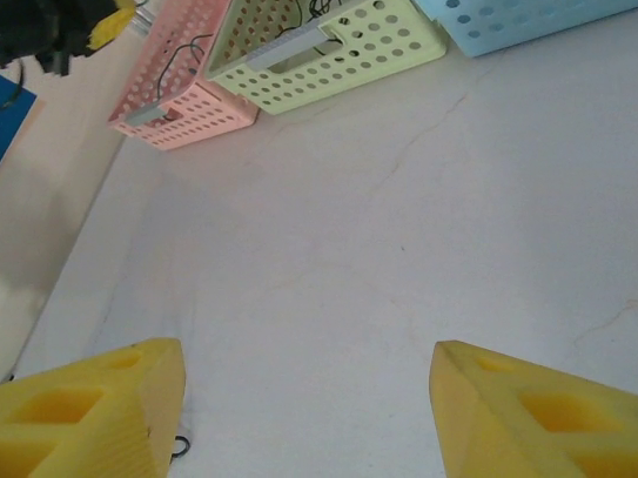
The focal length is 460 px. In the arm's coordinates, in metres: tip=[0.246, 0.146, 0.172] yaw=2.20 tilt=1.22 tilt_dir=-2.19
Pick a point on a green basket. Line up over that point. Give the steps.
Green basket: at (375, 36)
Going straight down, the gripper lands at: (555, 450)
Error right in the image ≈ -0.030 m
Error up in the image ≈ 0.260 m
Image right, in the arm's axes = (cos(yaw), sin(yaw)) = (cos(2.20), sin(2.20)) = (-0.589, 0.808)
Image up, in the arm's axes = (-sin(yaw), cos(yaw)) = (-0.808, -0.589)
Move = error right × image right + error up × image up = -0.030 × (-0.589, 0.808) + 0.260 × (-0.808, -0.589) = (-0.192, -0.177) m
New position = tip + move = (0.246, 0.146) + (-0.192, -0.177) = (0.054, -0.031) m
Length of the move = √((-0.192)² + (-0.177)²) = 0.261 m
Lined up already (within 0.02 m)? 0.261 ≥ 0.02, so no
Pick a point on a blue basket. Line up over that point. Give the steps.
Blue basket: at (495, 5)
Going straight down, the gripper lands at: (555, 450)
Error right in the image ≈ 0.049 m, after correcting for the viewing angle (in raw pixels, the point is left of the landing spot)
Error up in the image ≈ 0.222 m
Image right, in the arm's axes = (cos(yaw), sin(yaw)) = (cos(2.20), sin(2.20)) = (-0.589, 0.808)
Image up, in the arm's axes = (-sin(yaw), cos(yaw)) = (-0.808, -0.589)
Move = error right × image right + error up × image up = 0.049 × (-0.589, 0.808) + 0.222 × (-0.808, -0.589) = (-0.208, -0.091) m
New position = tip + move = (0.246, 0.146) + (-0.208, -0.091) = (0.038, 0.055) m
Length of the move = √((-0.208)² + (-0.091)²) = 0.227 m
Lined up already (within 0.02 m)? 0.227 ≥ 0.02, so no
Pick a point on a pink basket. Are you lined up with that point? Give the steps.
Pink basket: at (192, 110)
Going straight down, the gripper lands at: (555, 450)
Error right in the image ≈ -0.244 m
Error up in the image ≈ 0.326 m
Image right, in the arm's axes = (cos(yaw), sin(yaw)) = (cos(2.20), sin(2.20)) = (-0.589, 0.808)
Image up, in the arm's axes = (-sin(yaw), cos(yaw)) = (-0.808, -0.589)
Move = error right × image right + error up × image up = -0.244 × (-0.589, 0.808) + 0.326 × (-0.808, -0.589) = (-0.120, -0.389) m
New position = tip + move = (0.246, 0.146) + (-0.120, -0.389) = (0.126, -0.243) m
Length of the move = √((-0.120)² + (-0.389)²) = 0.407 m
Lined up (within 0.02 m)? 0.407 ≥ 0.02, so no
